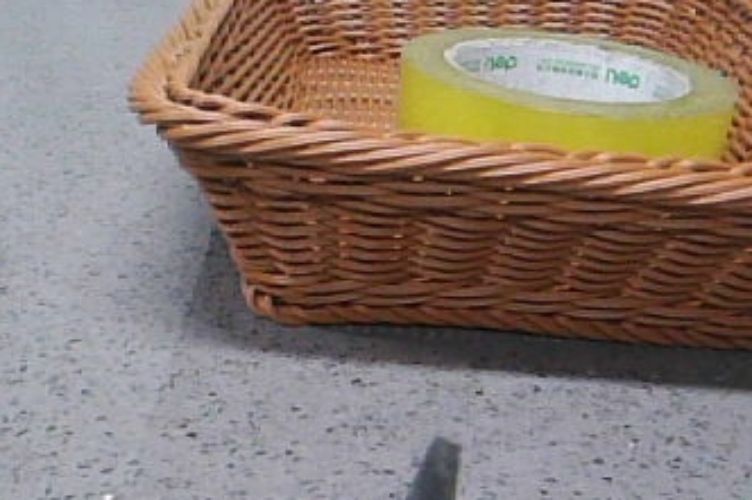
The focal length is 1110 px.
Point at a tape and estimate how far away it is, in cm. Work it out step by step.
Pixel: (485, 102)
Opposite edges: (402, 72), (732, 111)
Span in pixels = sqrt((732 - 402)**2 + (111 - 72)**2) = 332 px
True span ~ 10.3 cm
Distance from the camera = focal length * true span / span in pixels = 1110 * 10.3 / 332 = 34.4 cm
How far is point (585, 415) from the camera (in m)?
0.30
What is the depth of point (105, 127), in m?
0.47
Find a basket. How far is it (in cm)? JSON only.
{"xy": [354, 218], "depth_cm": 28.8}
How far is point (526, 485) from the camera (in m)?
0.26
